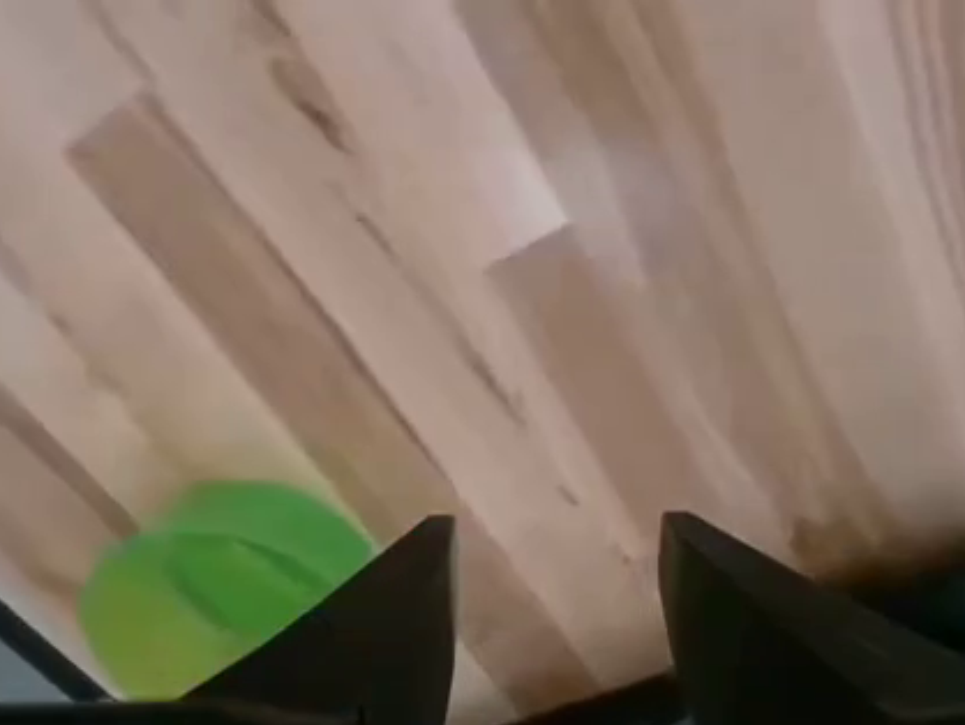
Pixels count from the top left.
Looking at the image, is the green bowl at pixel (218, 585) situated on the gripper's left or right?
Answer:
Left
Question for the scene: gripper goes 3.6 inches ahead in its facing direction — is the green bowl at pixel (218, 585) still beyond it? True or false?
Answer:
True
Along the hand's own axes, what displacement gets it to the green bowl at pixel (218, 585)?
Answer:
Left 5.4 inches, down 5.3 inches, forward 7.7 inches
